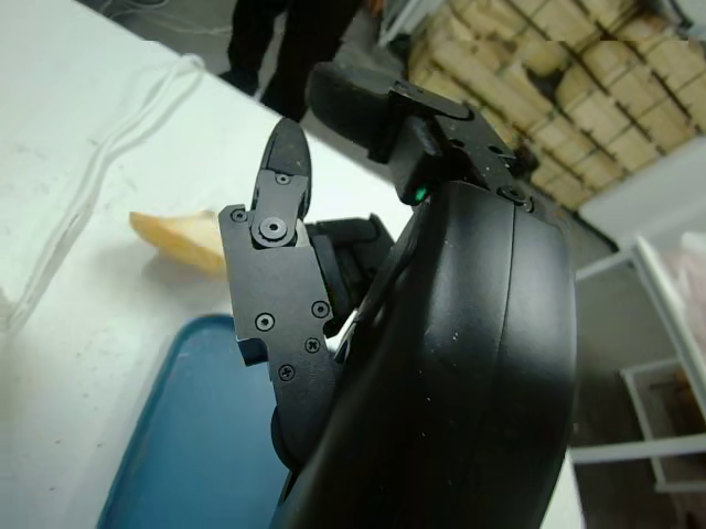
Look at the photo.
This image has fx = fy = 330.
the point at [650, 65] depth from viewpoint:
258.9 cm
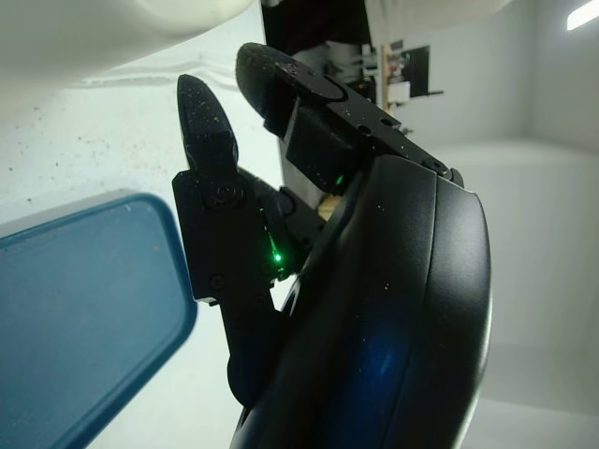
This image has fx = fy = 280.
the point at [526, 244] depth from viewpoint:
280.4 cm
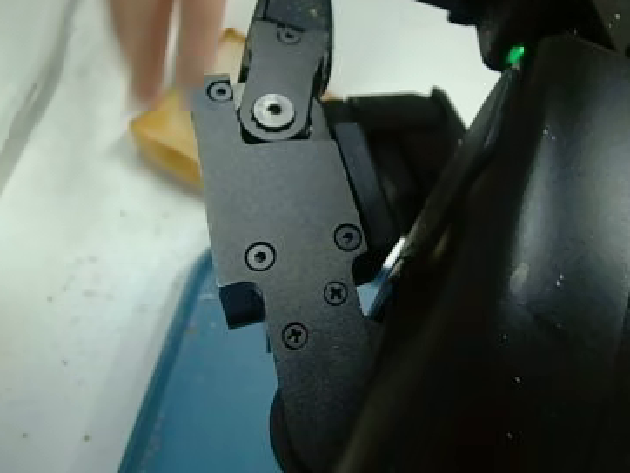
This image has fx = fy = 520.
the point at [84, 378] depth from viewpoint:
23.6 cm
